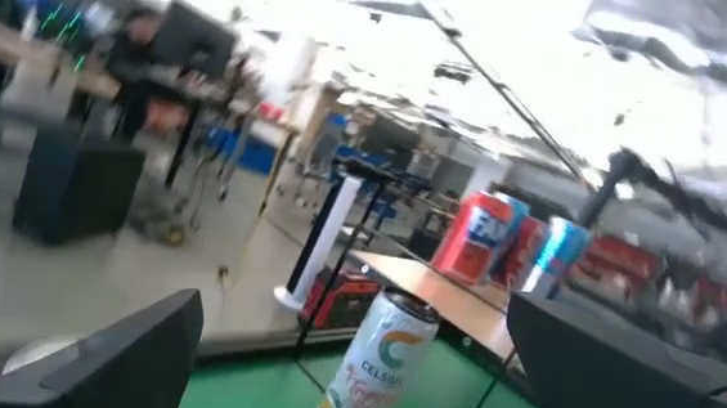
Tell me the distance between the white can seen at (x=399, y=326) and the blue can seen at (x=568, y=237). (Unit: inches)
~14 inches

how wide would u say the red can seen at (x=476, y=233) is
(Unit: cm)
Best guess: 7 centimeters.

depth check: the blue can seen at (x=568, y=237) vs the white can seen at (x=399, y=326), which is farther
Farther: the blue can

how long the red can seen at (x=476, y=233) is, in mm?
About 114 millimeters, I think.

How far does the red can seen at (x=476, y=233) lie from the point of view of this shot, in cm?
Close to 53 centimeters.

